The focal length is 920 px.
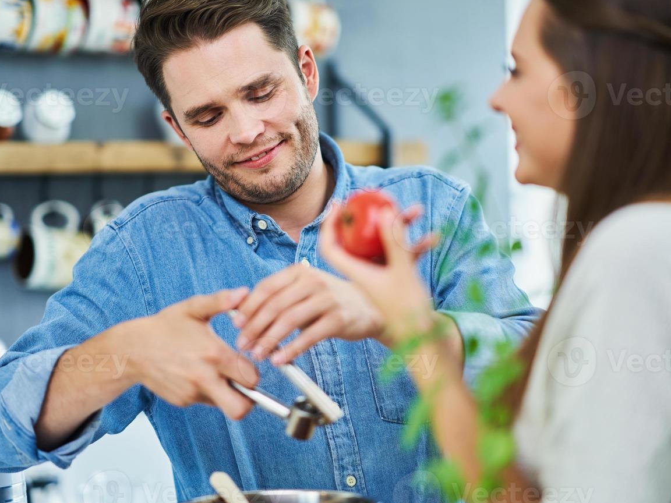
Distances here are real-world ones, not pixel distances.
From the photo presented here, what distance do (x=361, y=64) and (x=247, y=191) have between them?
1863 mm

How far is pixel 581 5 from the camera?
2.76ft

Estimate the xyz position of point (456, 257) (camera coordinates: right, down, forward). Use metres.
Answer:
(0.19, 0.01, 1.46)

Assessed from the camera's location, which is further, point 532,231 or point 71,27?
point 71,27

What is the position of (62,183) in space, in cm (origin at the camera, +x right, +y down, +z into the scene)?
(-78, -19, 258)

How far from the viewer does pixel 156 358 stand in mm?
1059

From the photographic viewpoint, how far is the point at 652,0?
0.83 m

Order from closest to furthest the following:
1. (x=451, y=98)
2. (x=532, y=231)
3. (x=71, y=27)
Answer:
1. (x=451, y=98)
2. (x=532, y=231)
3. (x=71, y=27)

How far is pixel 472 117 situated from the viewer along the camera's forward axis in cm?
346

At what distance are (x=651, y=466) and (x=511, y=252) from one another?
205 mm

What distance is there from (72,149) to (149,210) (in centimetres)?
98

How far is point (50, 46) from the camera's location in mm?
2374

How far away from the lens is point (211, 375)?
1.00 metres

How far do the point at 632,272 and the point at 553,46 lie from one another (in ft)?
0.78

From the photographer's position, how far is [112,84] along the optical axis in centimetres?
263

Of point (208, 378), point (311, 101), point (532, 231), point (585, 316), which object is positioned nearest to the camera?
point (585, 316)

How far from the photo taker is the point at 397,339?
802 millimetres

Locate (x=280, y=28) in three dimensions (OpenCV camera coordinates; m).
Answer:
(-0.09, -0.36, 1.47)

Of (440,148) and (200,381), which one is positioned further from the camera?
(440,148)

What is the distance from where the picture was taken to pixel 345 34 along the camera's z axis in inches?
124

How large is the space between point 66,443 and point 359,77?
2.23 meters

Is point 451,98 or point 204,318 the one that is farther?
point 204,318

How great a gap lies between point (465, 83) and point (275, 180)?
7.04ft
